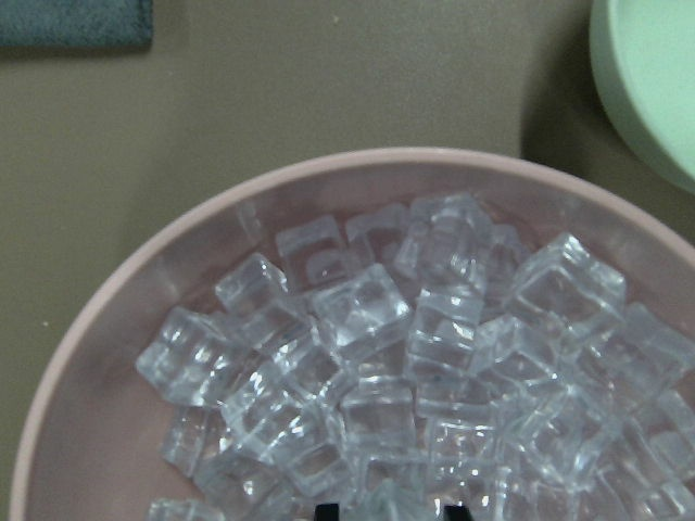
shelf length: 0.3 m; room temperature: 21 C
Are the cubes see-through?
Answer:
Yes, the cubes are clear.
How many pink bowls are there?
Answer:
There is one pink bowl.
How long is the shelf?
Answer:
0.3 m
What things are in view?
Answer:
A pink bowl of clear cubes, part of a pale green round container, a dark bluish cloth-like item, a grey-brown surface and two dark tips at the bottom edge.
Distance from camera to the spot at column 109, row 204: does it exceed 14 cm? True or false?
Answer:
true
What's the depth to the pale green bowl at column 652, row 76?
Answer:
roughly 20.5 cm
